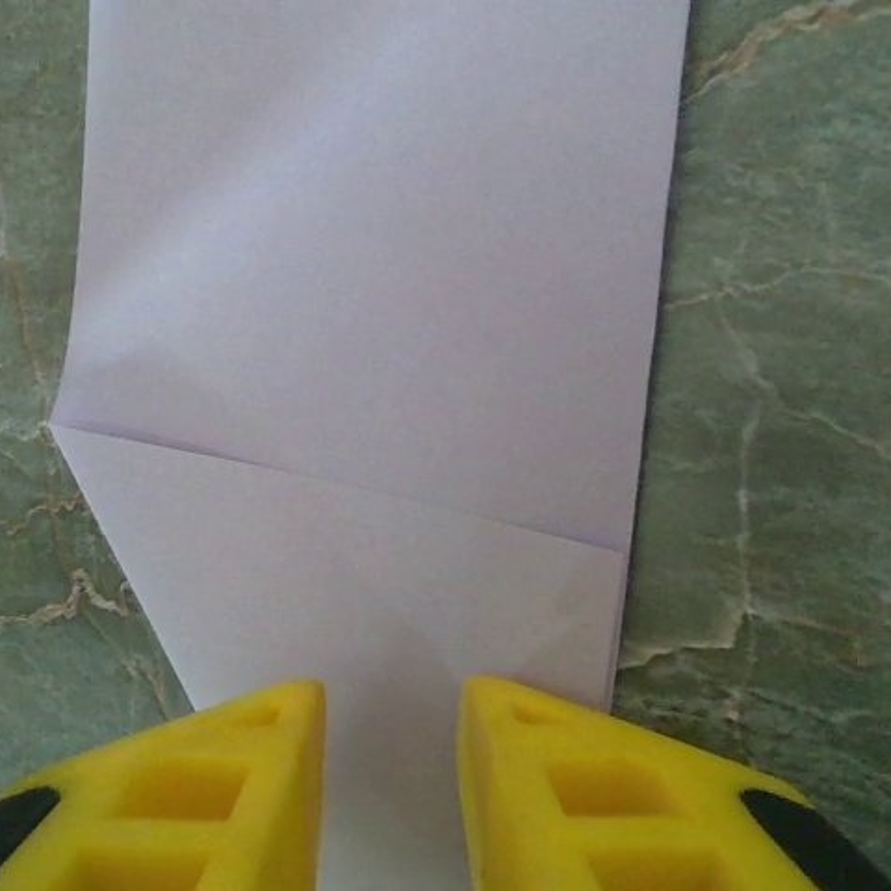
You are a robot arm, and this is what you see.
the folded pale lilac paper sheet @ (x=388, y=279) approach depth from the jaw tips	0.031 m.
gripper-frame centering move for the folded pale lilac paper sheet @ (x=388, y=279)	Left: 0.001 m, up: 0.049 m.
